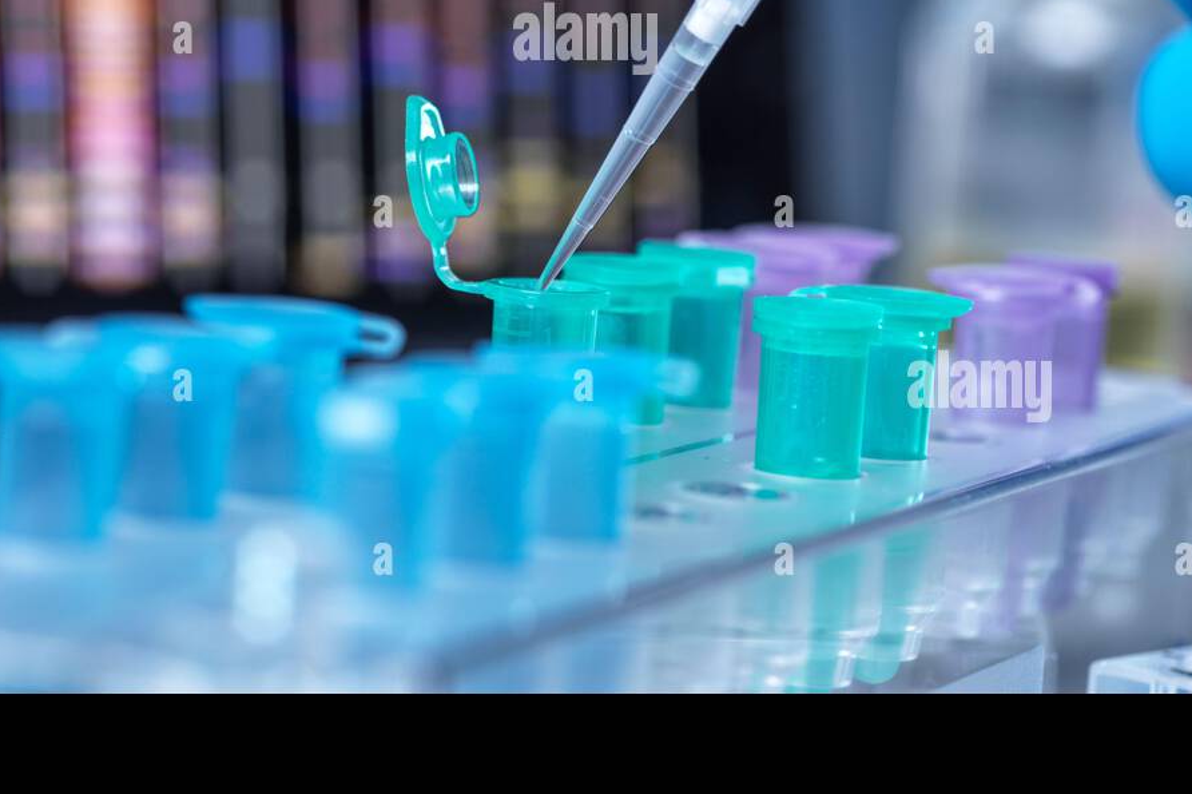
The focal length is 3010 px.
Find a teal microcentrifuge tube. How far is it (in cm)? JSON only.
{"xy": [461, 199], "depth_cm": 29.2}
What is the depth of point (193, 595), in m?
0.236
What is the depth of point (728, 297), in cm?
30.8
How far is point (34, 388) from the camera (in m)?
0.246
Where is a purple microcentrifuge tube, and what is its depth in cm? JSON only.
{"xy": [833, 245], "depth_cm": 32.4}
